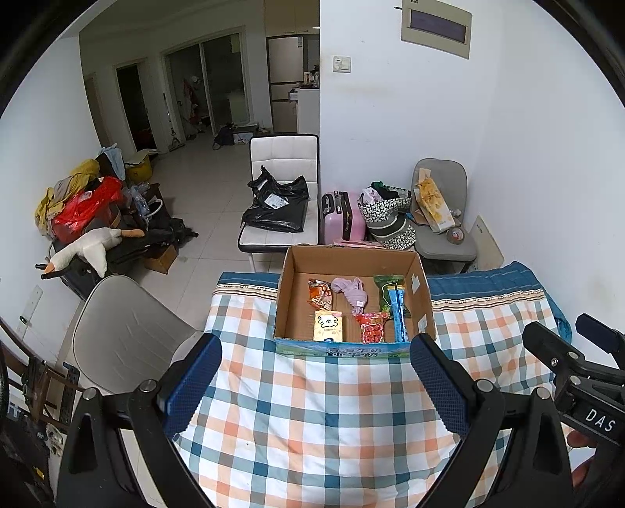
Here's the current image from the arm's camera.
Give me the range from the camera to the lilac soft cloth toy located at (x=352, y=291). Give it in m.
0.59 meters.
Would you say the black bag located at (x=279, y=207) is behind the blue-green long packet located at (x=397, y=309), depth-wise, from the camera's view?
yes
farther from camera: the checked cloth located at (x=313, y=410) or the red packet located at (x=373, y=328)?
The red packet, I'd say.
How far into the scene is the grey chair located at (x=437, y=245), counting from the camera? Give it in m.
1.18 meters.
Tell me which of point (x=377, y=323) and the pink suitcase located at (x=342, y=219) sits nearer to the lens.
Point (x=377, y=323), it seems.
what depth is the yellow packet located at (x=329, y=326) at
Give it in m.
Close to 0.51 meters.
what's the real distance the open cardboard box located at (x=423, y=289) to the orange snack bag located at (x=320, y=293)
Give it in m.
That's roughly 0.25 meters.
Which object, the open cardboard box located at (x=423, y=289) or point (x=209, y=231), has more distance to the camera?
Point (x=209, y=231), I'd say.
